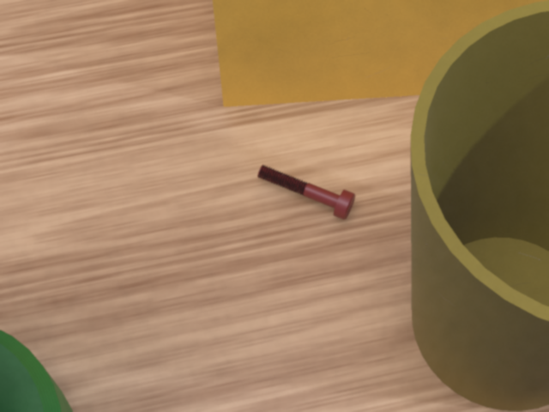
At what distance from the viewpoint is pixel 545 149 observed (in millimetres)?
280

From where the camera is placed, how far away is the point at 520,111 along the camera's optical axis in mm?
264

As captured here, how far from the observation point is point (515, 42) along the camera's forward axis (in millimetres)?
239

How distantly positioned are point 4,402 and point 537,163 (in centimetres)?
16.3

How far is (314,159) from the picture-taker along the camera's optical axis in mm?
338

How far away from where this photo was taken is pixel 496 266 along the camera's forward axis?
0.316 m

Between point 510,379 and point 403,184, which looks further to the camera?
point 403,184

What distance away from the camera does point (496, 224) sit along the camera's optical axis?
313mm

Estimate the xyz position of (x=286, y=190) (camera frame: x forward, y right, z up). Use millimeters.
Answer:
(333, 4, 5)

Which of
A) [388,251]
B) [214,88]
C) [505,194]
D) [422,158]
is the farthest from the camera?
[214,88]

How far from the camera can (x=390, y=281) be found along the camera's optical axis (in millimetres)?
318

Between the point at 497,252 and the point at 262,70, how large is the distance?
97 millimetres

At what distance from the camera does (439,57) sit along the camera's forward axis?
32.8cm

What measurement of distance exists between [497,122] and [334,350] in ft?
0.294

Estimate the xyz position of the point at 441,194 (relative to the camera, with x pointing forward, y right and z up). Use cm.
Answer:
(27.6, 4.7, 0.3)

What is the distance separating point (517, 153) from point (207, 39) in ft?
0.428

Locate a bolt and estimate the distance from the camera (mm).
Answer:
(310, 190), 325 mm

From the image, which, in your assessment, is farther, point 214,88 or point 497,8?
point 214,88
